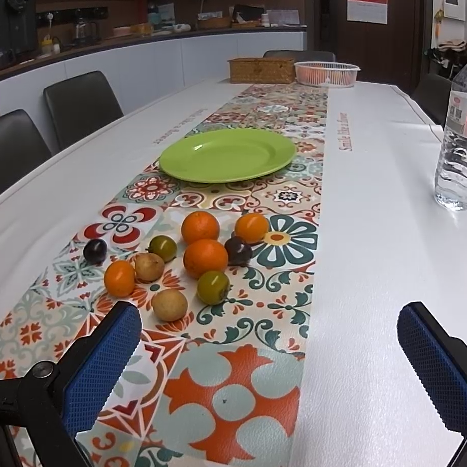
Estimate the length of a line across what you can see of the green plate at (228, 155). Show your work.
Physical size: about 21.8 cm
Edge pixels: (158, 163), (296, 147)
Size in pixels = sqrt((296 - 158)^2 + (163 - 147)^2) = 139 px
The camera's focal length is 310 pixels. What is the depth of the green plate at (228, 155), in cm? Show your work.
Distance from the camera = focal length * physical size / size in pixels = 310 * 21.8 / 139 = 48.6 cm
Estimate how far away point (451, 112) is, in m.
0.324
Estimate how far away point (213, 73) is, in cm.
206.7
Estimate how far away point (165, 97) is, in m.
1.006
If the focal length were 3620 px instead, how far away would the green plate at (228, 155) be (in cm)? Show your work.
Distance from the camera = focal length * physical size / size in pixels = 3620 * 21.8 / 139 = 567.7 cm
